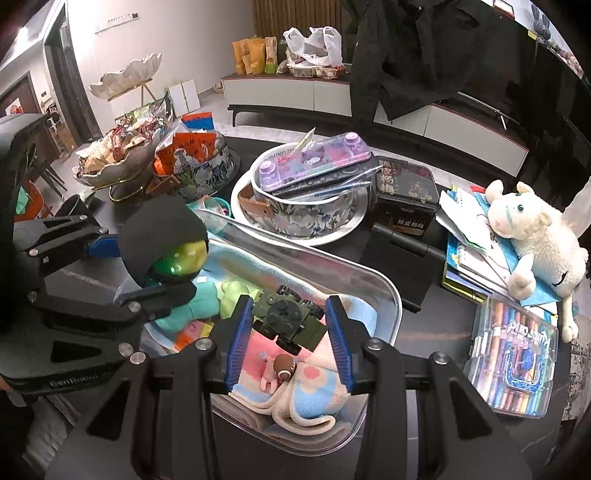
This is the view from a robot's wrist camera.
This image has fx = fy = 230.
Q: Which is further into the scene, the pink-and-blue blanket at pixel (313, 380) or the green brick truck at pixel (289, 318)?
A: the pink-and-blue blanket
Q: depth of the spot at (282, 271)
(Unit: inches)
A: 8.7 in
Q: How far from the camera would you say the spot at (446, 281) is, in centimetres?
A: 23.9 cm
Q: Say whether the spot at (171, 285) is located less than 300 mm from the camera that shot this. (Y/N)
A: Y
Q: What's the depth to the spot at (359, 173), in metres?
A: 0.269 m
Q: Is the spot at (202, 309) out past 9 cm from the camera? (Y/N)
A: Y
